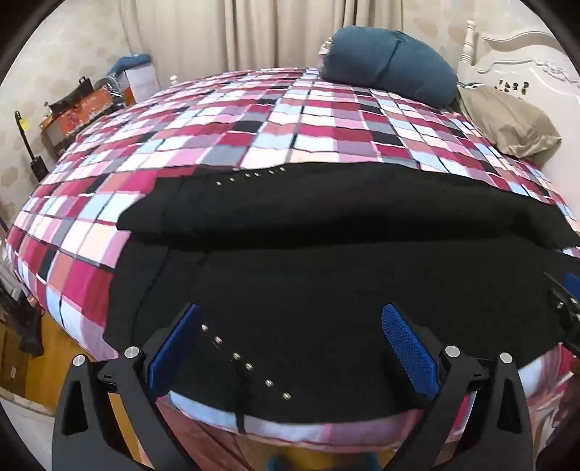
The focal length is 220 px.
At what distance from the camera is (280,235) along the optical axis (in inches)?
7.56

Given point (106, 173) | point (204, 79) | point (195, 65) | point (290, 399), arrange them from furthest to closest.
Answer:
1. point (195, 65)
2. point (204, 79)
3. point (106, 173)
4. point (290, 399)

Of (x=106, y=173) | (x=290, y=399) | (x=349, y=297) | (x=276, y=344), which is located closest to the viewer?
(x=290, y=399)

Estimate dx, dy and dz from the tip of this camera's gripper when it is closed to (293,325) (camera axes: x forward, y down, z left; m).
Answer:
(0.024, 0.026, -0.002)

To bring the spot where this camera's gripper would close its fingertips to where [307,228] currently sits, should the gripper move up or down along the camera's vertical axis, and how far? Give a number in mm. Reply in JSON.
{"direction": "up", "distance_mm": 47}

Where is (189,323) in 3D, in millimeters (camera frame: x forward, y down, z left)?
(95, 39, 49)

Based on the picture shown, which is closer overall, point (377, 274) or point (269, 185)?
point (377, 274)

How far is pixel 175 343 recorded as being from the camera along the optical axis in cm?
7.8

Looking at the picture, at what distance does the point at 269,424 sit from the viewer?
0.392ft

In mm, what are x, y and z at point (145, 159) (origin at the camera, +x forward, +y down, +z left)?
(327, -154, 272)

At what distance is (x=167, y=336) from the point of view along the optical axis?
0.077m

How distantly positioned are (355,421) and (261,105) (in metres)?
0.603

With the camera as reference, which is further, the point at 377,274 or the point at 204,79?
the point at 204,79

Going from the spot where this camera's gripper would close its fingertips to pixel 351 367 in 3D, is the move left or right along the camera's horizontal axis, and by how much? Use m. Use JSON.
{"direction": "right", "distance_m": 0.043}

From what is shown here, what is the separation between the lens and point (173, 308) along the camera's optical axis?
0.159 meters

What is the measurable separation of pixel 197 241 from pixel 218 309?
68 mm

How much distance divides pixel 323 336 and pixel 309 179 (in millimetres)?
146

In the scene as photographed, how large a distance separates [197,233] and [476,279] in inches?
11.06

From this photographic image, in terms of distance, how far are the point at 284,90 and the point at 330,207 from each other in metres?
0.588

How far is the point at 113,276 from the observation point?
176mm

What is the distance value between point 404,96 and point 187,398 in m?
0.953

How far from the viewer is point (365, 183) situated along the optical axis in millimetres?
202

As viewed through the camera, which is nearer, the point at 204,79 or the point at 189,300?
the point at 189,300

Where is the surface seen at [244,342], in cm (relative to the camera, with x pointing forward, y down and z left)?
(14.7, 7.2, 3.4)

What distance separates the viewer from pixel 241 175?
0.773 ft

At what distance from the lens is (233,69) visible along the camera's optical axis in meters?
1.164

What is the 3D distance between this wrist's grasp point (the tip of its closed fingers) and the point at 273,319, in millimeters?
37
